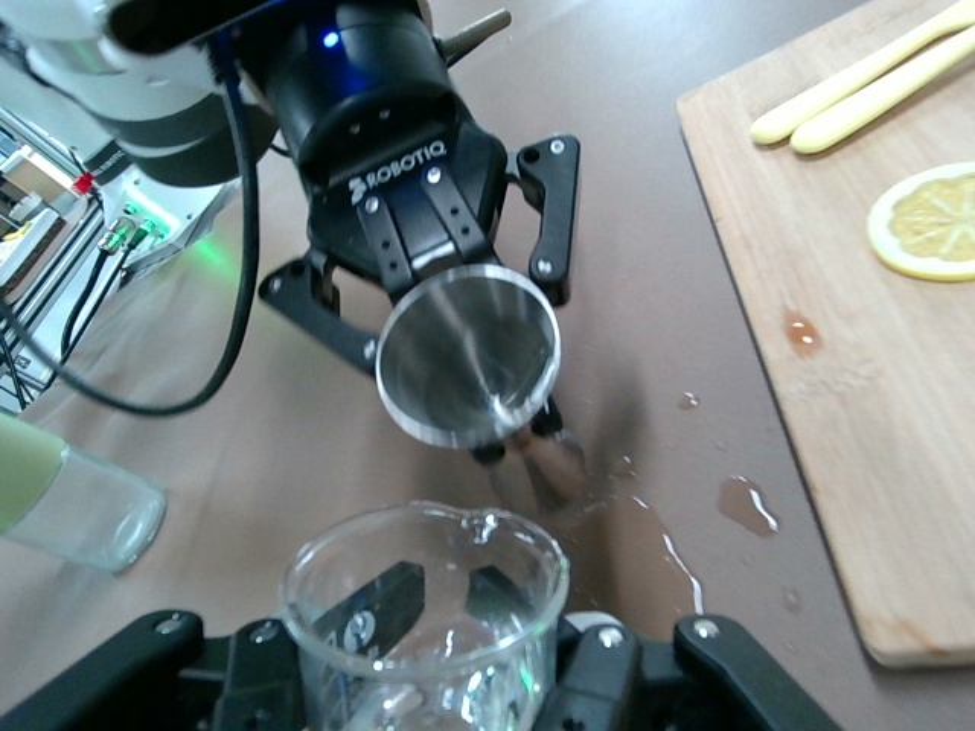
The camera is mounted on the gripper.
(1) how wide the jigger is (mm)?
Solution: About 55 mm.
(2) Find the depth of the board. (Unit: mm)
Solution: Estimated at 197 mm.
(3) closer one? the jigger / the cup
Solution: The cup is nearer the lens.
